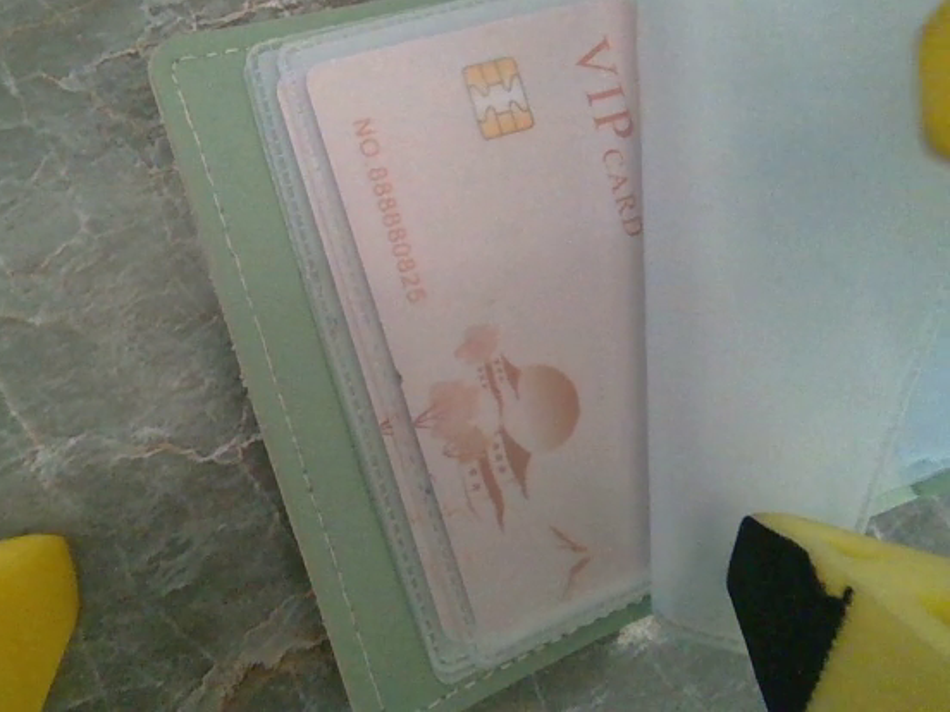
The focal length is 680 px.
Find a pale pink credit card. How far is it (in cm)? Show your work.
Location: (481, 143)
Edges: (465, 29), (591, 611)
Size in pixels = sqrt((591 - 465)**2 + (611 - 29)**2) = 595 px
Actual size ~ 9.1 cm
Depth = focal length * actual size / size in pixels = 680 * 9.1 / 595 = 10.4 cm
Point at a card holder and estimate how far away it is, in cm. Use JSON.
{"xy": [474, 630], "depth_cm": 10.1}
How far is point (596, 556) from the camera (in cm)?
10.3
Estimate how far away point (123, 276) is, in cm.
10.0
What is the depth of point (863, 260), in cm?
11.5
